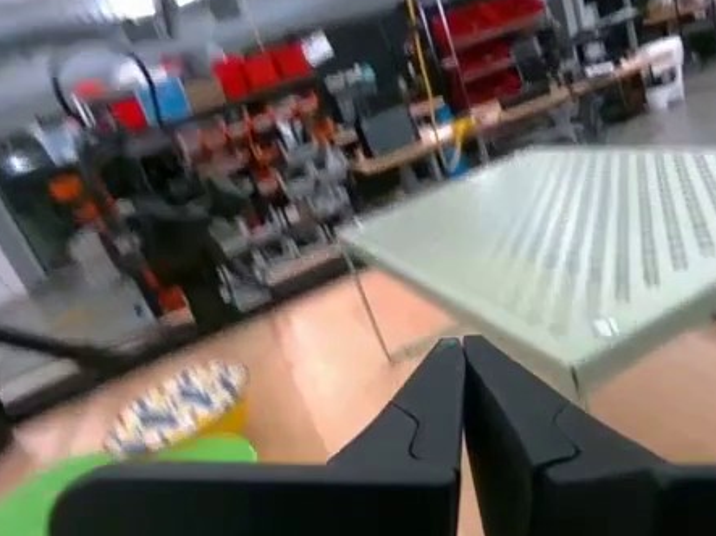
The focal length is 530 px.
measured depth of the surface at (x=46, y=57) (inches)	162
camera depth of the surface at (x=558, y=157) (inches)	17
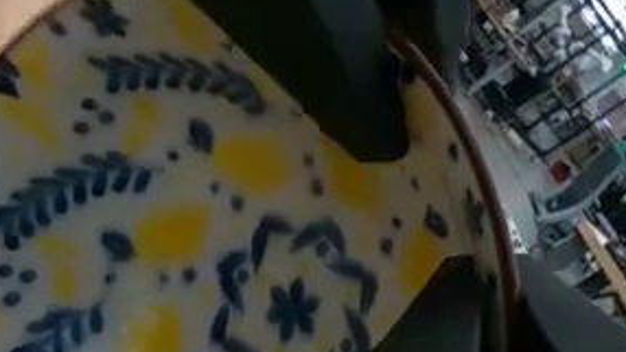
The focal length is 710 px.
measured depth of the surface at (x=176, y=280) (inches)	6
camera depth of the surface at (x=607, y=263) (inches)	98
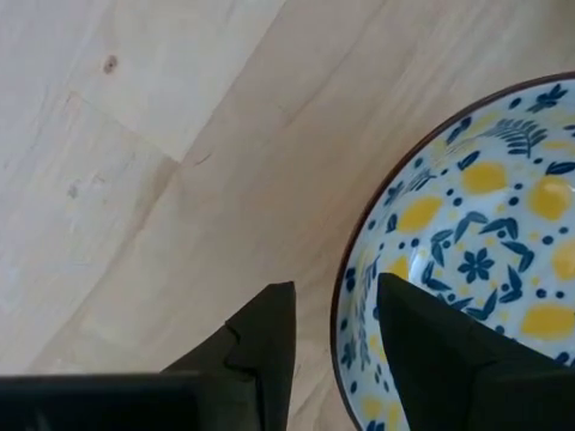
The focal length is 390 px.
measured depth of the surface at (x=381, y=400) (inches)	4
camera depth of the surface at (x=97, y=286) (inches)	6
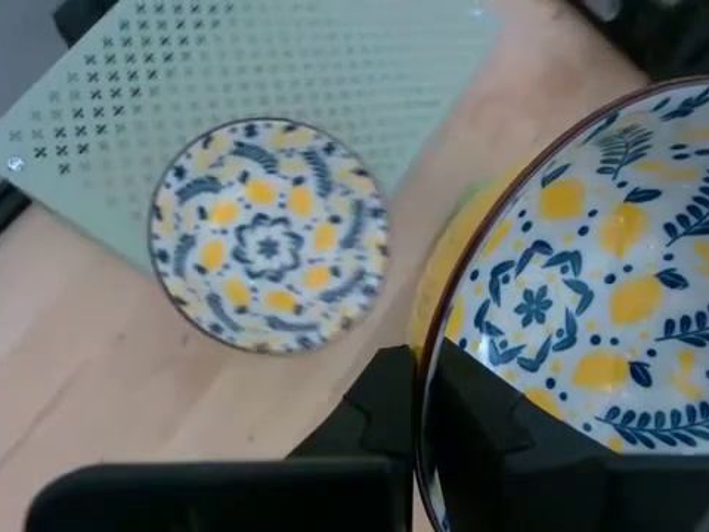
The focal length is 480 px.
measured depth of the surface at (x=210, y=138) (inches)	10
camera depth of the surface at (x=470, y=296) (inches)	5
